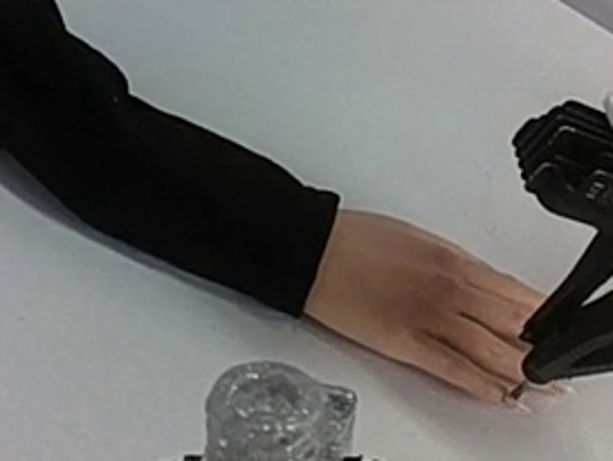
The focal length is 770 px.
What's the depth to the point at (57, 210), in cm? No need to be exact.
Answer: That's 39cm.
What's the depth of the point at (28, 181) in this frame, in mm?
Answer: 396mm.
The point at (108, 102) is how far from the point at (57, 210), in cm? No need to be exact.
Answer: approx 7cm
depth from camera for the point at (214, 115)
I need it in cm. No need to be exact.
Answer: About 47cm.
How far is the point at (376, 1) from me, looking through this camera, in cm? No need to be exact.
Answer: 60cm.
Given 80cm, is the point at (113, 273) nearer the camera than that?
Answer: Yes.
